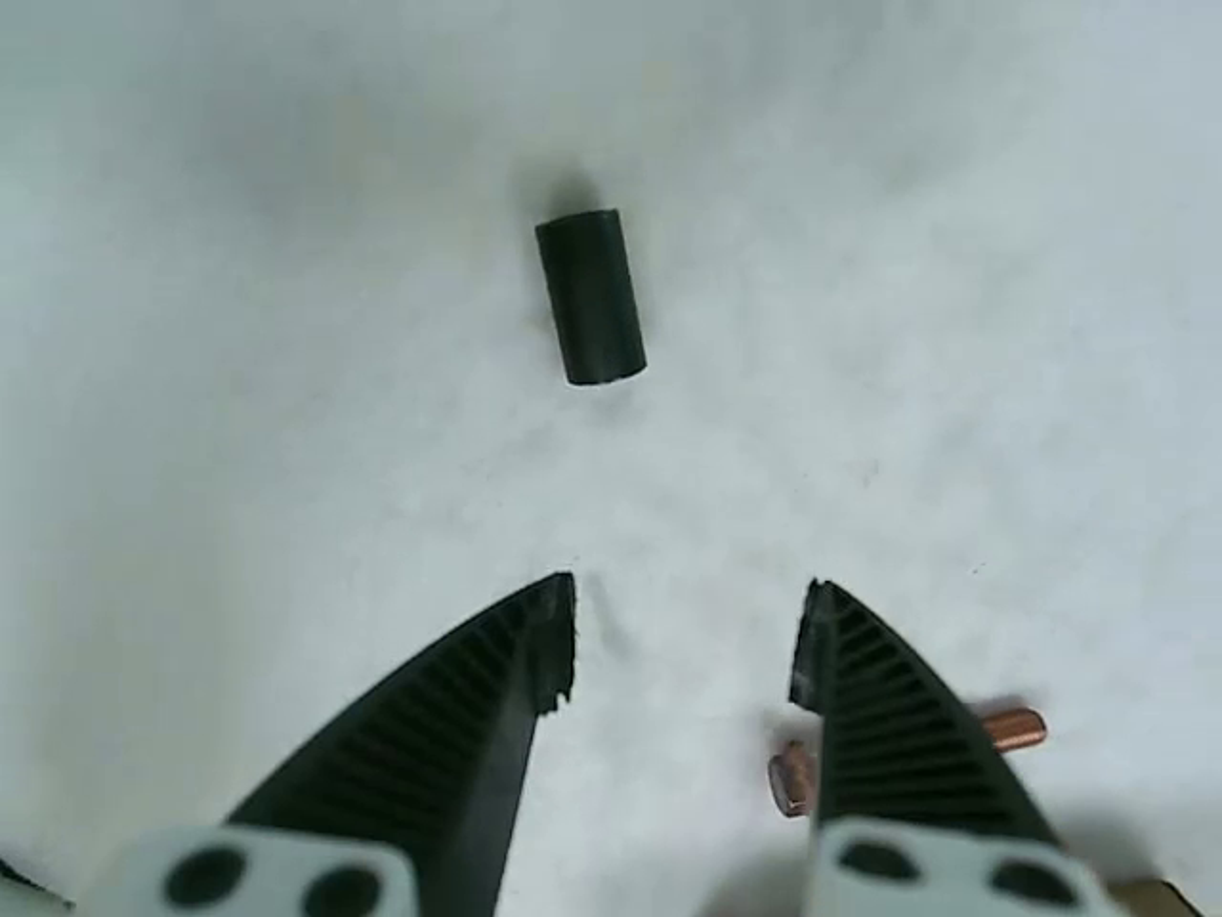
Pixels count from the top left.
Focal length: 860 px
Can I get the width of the sleeve in mm?
Answer: 16 millimeters
Now find how far the bolt near (1011,726) is from the sleeve near (589,295). I need it in mm.
Answer: 156 millimeters
What's the physical length of the sleeve in mm?
Answer: 33 millimeters
Tell me the distance from the viewpoint to the sleeve. I need it in mm.
Answer: 174 millimeters
